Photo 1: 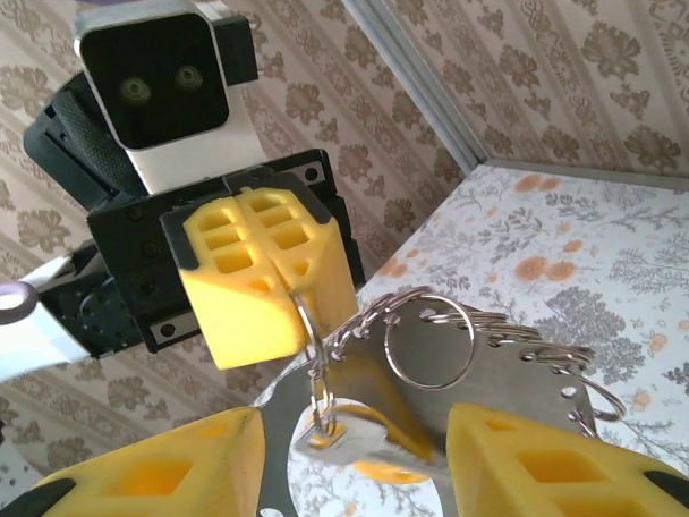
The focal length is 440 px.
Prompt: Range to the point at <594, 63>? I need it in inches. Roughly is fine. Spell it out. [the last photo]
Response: Nineteen inches

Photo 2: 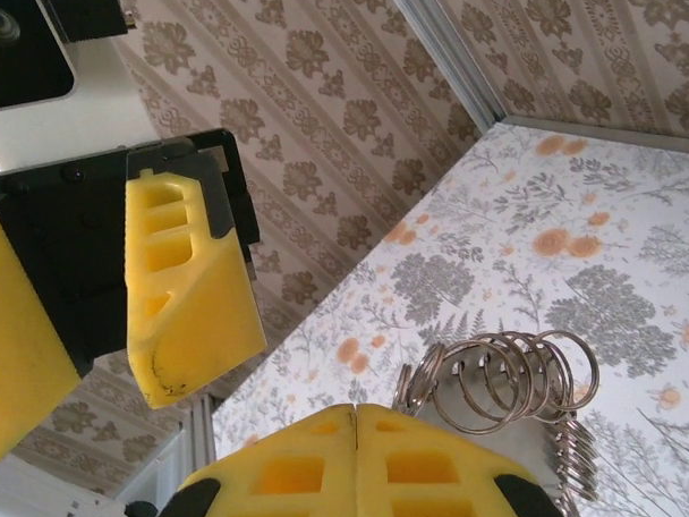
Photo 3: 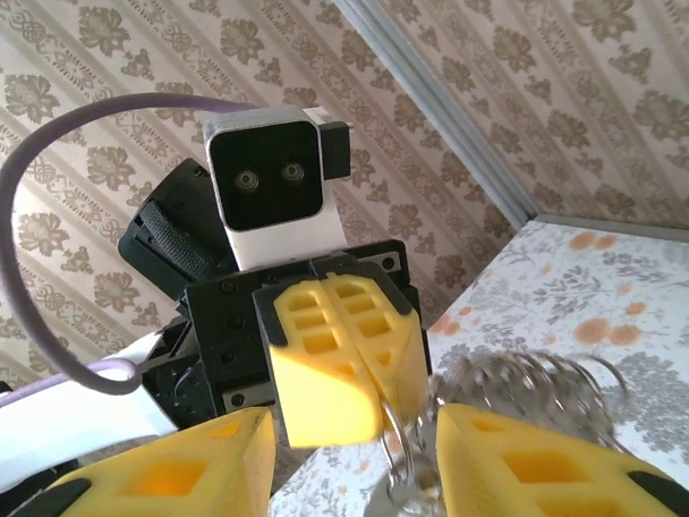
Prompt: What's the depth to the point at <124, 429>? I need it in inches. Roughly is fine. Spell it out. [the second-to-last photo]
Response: Thirty-one inches

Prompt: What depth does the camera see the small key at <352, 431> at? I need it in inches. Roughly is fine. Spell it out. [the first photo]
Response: Four inches

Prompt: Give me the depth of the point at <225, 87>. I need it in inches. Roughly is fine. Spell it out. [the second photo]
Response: Twenty-six inches

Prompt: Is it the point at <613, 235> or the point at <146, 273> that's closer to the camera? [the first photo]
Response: The point at <146, 273>

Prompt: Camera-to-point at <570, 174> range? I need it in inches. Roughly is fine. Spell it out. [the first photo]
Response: Twenty-five inches

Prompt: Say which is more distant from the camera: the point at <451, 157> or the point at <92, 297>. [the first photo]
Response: The point at <451, 157>

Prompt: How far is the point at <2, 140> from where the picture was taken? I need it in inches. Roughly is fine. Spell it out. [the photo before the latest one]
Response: Five inches

